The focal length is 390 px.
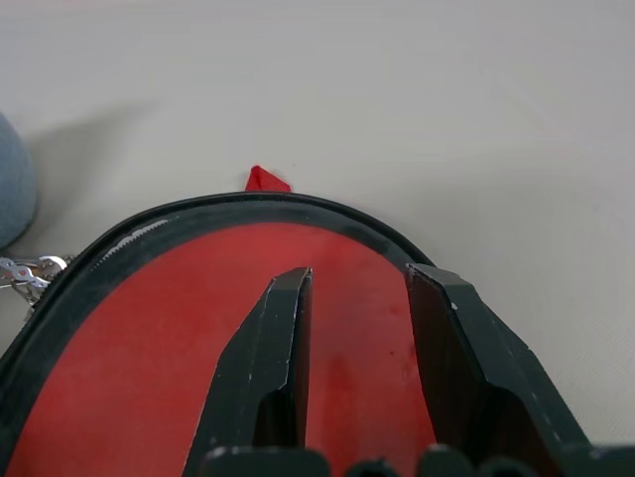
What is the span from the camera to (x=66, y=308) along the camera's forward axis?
14.3cm

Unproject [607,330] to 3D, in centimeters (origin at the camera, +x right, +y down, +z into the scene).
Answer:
(10.6, 3.3, 13.8)

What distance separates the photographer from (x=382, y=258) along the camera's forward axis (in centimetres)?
13.8

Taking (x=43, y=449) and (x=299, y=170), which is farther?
(x=299, y=170)

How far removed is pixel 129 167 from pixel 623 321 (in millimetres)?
227

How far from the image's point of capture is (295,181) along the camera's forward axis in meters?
0.187

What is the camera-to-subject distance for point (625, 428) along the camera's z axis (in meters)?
0.120

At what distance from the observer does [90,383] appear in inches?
5.17

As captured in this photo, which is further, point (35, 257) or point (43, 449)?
point (35, 257)

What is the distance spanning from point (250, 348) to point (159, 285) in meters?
0.093

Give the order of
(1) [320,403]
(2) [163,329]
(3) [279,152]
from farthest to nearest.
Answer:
(3) [279,152] > (2) [163,329] > (1) [320,403]

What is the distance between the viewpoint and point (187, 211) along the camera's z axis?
16.0 centimetres

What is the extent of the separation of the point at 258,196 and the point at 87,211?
0.091 metres

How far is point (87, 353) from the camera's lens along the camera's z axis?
0.446ft

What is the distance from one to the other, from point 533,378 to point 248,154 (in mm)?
167

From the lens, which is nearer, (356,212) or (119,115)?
(356,212)

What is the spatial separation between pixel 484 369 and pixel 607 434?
0.094 m

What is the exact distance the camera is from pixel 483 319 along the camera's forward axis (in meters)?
0.071

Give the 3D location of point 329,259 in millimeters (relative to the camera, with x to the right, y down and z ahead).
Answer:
(7, 8, 143)

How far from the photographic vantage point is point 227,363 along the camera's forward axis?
0.064 metres

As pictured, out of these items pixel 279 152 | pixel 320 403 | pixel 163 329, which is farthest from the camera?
pixel 279 152

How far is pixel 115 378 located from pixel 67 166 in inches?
5.07

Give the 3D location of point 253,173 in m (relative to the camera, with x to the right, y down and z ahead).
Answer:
(-0.028, -0.030, 0.185)
